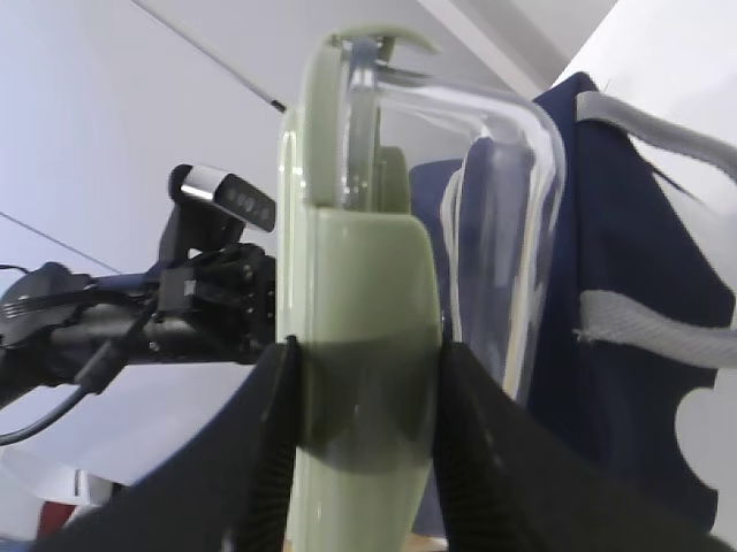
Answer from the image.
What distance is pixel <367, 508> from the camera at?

Depth: 0.108m.

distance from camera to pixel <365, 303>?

Looks like 0.103m.

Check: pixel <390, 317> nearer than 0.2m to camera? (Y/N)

Y

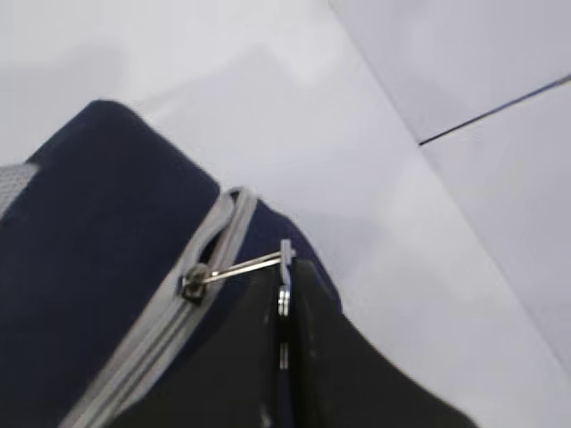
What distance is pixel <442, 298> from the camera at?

Depth: 0.440m.

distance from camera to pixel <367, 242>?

Looks like 0.420m.

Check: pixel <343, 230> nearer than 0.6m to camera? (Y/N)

Y

